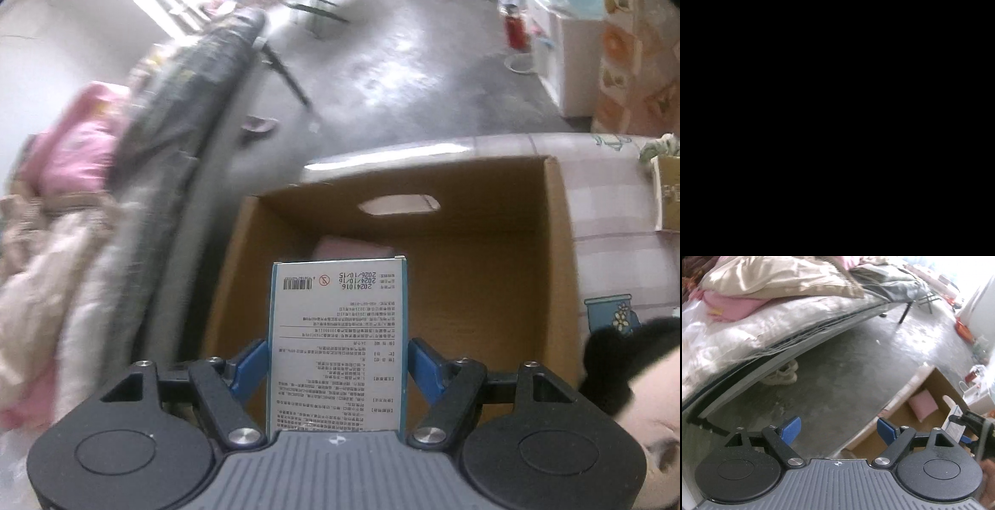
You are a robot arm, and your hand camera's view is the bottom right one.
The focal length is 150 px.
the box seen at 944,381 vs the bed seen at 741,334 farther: The box
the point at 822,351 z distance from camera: 1.011 metres
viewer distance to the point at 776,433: 0.093 metres
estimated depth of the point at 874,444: 0.371 metres
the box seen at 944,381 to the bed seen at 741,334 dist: 0.626 metres
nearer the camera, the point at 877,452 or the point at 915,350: The point at 877,452
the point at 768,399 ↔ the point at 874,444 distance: 0.685 metres
